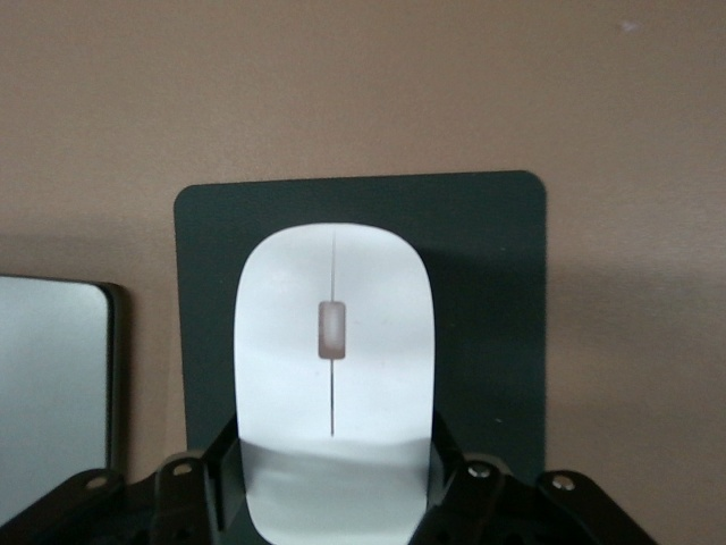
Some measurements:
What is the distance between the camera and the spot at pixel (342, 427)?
12.0 cm.

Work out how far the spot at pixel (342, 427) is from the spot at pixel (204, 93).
15.8 cm.

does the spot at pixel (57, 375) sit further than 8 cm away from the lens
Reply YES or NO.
YES.

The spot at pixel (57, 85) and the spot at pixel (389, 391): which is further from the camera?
The spot at pixel (57, 85).

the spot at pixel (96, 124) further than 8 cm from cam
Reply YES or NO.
YES.

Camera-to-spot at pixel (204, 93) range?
19.5 cm.

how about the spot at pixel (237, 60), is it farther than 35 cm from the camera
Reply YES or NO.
NO.

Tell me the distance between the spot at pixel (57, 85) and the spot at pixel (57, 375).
13.3 cm.

